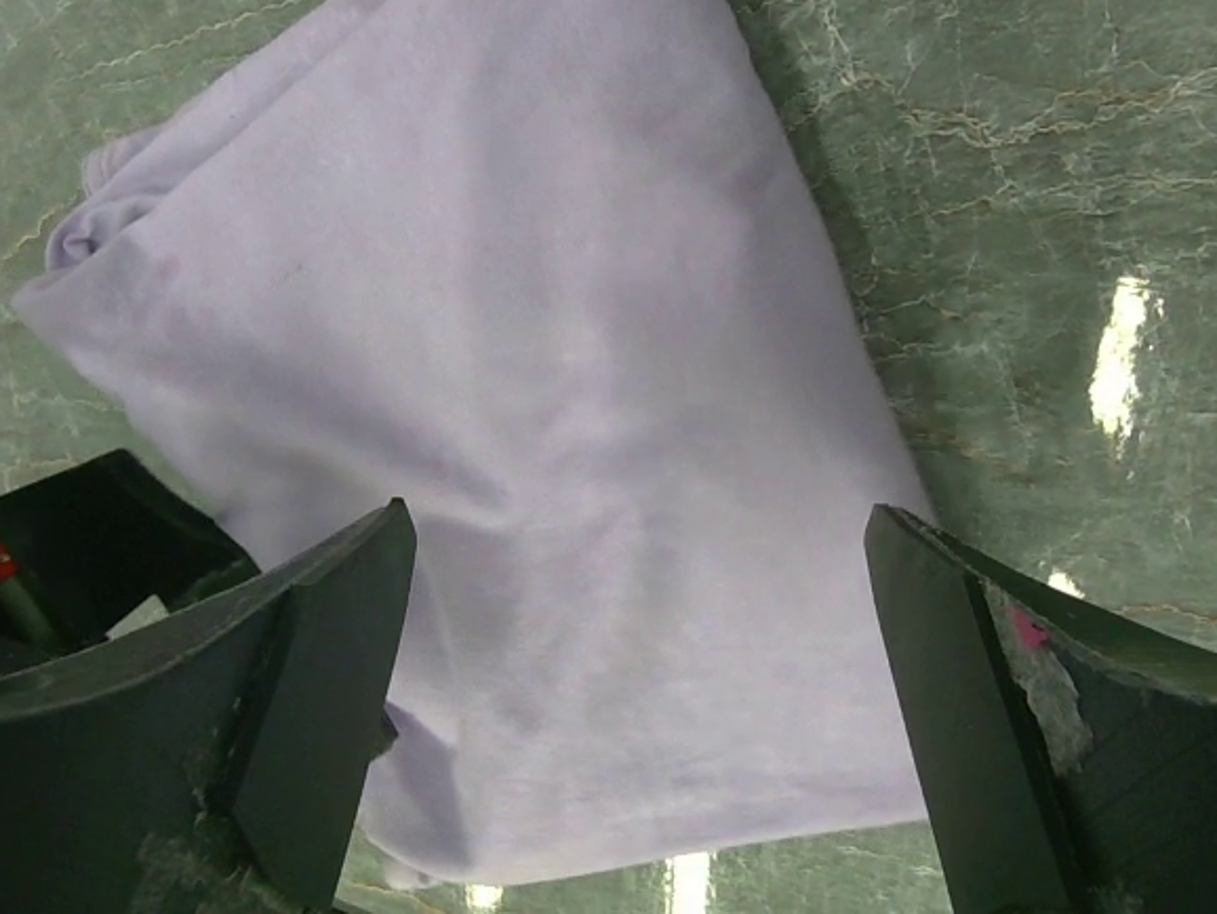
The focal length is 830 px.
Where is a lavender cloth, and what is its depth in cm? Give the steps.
Position in the image: (476, 255)
Edge pixels: (293, 27), (829, 829)
Size in pixels = √((829 − 293)² + (829 − 27)²) = 965 px
True size ≈ 27.5 cm
Distance from the camera = focal length × true size / size in pixels = 830 × 27.5 / 965 = 23.7 cm
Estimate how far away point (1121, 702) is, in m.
0.071
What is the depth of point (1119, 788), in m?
0.071
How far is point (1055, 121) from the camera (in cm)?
17.5
